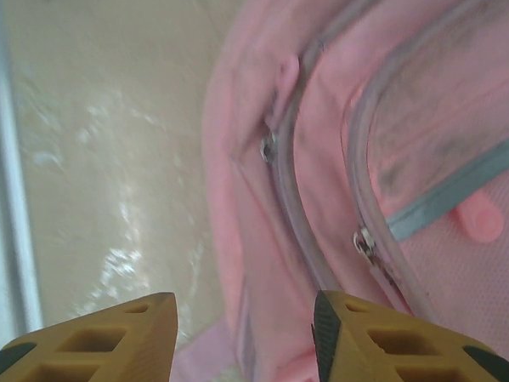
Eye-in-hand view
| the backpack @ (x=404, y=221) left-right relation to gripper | right |
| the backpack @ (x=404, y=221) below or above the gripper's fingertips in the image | above |
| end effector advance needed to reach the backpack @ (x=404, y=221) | 2.0 in |
